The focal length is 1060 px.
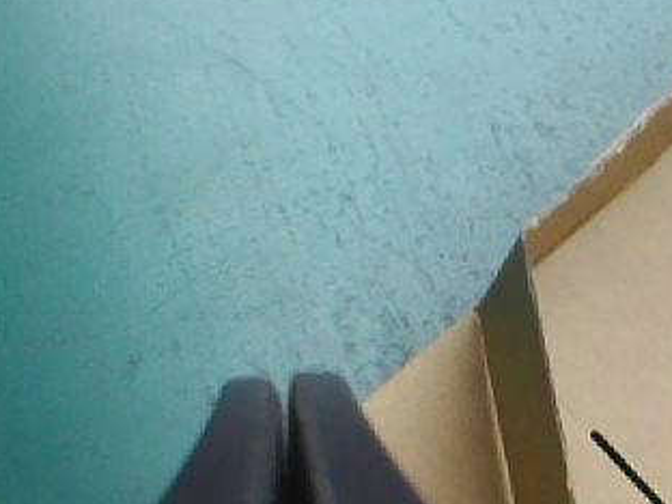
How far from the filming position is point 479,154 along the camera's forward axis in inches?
17.65

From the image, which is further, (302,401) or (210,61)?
(210,61)

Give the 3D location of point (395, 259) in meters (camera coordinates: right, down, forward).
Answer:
(0.024, 0.003, 0.428)

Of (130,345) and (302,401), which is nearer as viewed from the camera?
(302,401)

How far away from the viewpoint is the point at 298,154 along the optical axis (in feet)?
1.460

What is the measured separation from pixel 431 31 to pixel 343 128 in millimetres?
64

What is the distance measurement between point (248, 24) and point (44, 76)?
93mm

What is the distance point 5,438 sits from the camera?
0.393m

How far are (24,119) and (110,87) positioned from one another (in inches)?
1.54

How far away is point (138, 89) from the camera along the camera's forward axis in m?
0.454

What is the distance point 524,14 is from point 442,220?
11.0 centimetres

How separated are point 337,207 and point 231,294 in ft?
0.186

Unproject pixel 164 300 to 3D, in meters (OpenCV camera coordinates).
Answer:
(-0.067, 0.019, 0.417)

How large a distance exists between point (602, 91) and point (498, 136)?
5.1cm

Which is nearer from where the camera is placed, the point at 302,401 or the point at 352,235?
the point at 302,401

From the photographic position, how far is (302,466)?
0.319ft

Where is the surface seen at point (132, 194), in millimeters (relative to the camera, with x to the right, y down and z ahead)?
(-84, -23, 434)

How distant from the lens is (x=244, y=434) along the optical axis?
10.1cm

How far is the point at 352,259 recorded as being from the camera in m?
0.427

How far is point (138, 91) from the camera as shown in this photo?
45.4cm

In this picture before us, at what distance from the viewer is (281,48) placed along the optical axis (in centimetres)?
46.5
